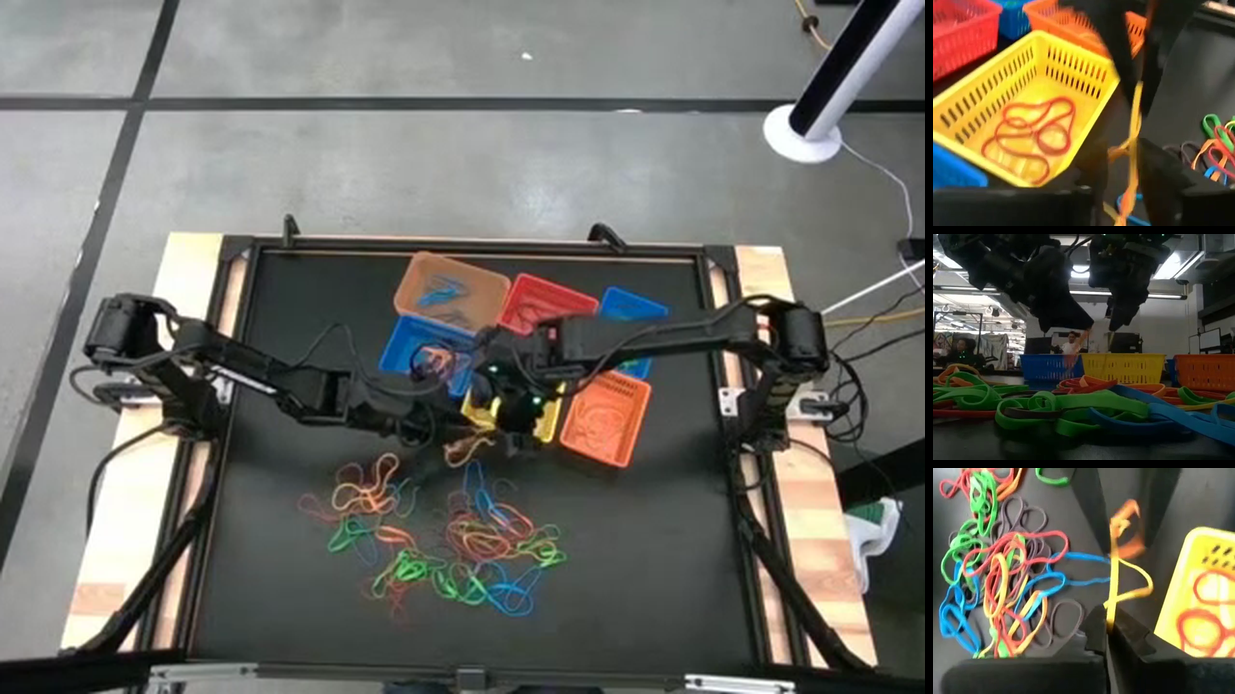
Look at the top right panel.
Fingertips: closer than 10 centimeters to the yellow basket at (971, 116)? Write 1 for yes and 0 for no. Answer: 0
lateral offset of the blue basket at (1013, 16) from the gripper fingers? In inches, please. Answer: left 5.0 inches
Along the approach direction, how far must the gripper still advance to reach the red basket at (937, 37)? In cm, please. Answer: 11.7 centimeters
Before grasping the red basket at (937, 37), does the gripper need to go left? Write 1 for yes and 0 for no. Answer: 1
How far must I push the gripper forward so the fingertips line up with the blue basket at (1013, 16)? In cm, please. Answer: 19.8 centimeters
